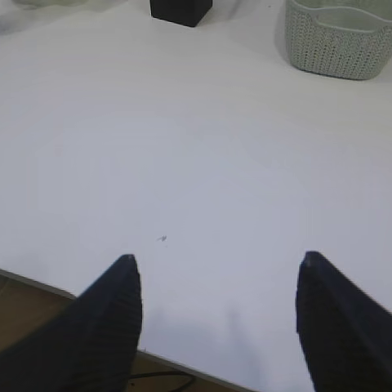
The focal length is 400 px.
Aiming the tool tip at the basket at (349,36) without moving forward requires 6 in to the right and 1 in up.
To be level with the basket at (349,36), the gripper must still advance 16 in.
